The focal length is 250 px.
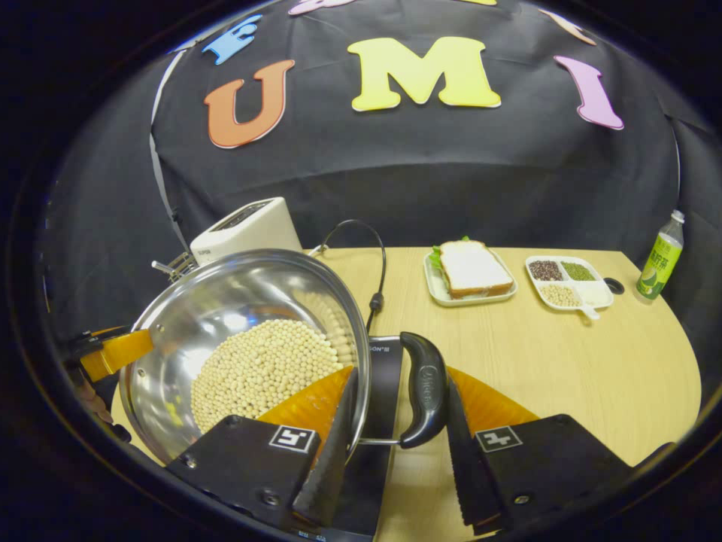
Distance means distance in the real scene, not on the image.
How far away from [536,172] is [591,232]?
0.282 metres

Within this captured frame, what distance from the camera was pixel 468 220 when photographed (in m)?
0.556

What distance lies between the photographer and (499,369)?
9.16 inches

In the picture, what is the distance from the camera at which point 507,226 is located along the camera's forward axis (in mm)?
535

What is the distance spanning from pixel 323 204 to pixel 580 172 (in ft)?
2.299

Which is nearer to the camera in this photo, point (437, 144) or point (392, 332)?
point (392, 332)

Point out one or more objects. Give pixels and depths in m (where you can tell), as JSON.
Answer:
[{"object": "wooden table", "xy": [588, 361], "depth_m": 0.187}, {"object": "induction cooktop", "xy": [383, 376]}]

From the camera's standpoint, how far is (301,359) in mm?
208

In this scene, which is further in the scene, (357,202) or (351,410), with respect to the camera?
(357,202)

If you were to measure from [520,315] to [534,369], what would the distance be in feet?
0.341

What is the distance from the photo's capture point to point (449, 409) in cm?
9.3

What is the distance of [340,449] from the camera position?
0.233ft

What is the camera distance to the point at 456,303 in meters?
0.339

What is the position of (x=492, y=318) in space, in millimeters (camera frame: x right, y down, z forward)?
(189, 77, 306)

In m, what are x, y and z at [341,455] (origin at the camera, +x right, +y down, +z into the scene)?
(-0.012, 0.083, 0.069)

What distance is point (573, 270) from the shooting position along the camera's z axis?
327 millimetres

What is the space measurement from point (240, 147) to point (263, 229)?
14.70 inches

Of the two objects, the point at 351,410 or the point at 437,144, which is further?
the point at 437,144
